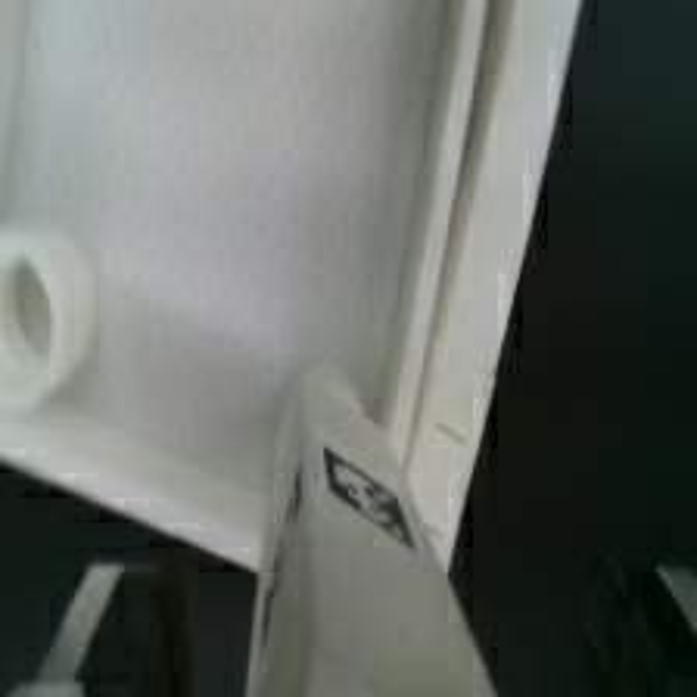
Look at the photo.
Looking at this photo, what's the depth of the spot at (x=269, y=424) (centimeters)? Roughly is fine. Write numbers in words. nineteen centimetres
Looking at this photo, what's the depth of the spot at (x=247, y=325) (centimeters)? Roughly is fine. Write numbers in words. eighteen centimetres
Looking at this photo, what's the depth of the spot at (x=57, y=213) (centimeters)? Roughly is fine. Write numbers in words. seventeen centimetres
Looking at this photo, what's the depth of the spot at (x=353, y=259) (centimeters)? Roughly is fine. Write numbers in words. eighteen centimetres
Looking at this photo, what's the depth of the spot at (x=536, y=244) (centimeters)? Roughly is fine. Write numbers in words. nineteen centimetres
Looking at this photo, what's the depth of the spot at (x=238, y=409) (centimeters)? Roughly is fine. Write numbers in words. nineteen centimetres
